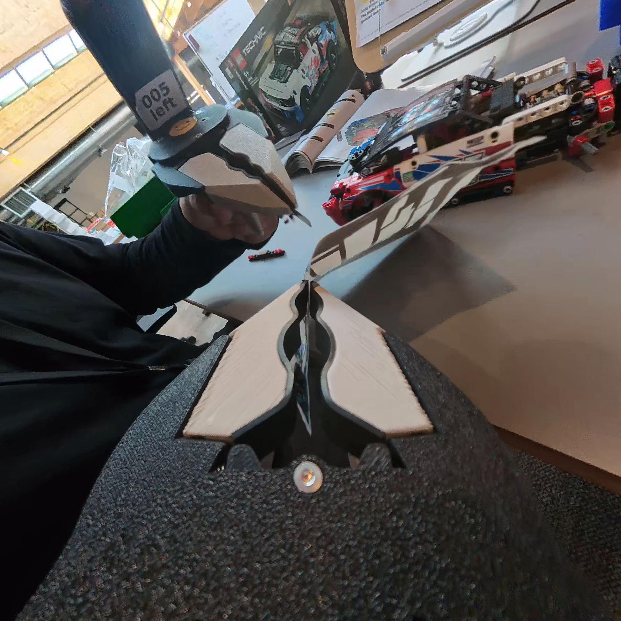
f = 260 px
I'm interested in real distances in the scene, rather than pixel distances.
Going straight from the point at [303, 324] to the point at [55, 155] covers 738.1 centimetres.
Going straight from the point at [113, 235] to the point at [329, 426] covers 345.3 centimetres.
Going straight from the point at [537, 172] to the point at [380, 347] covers 25.0 centimetres.
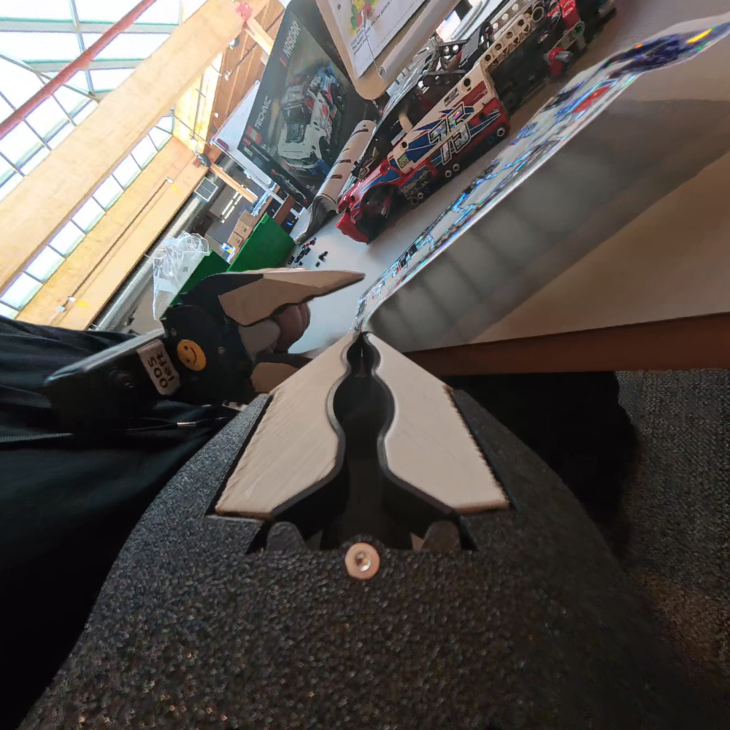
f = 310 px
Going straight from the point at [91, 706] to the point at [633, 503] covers 81.2 centimetres.
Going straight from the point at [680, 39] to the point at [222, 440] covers 18.3 centimetres.
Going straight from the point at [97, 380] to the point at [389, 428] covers 17.1 centimetres.
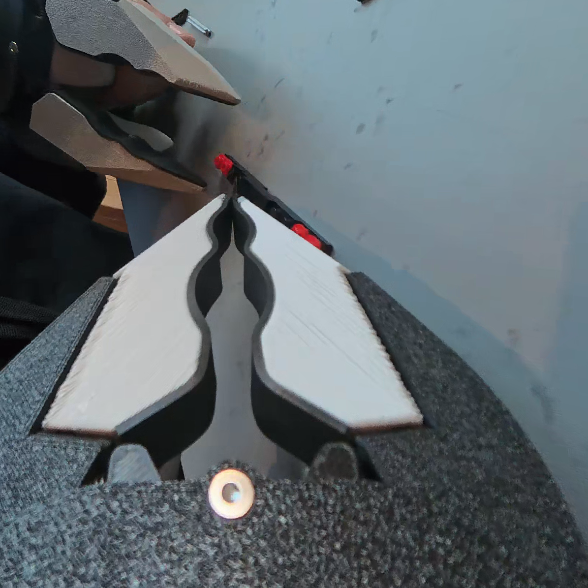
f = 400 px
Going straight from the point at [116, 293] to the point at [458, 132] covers 9.9 centimetres.
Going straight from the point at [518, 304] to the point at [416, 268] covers 2.6 centimetres.
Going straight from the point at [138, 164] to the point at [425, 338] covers 14.3 centimetres.
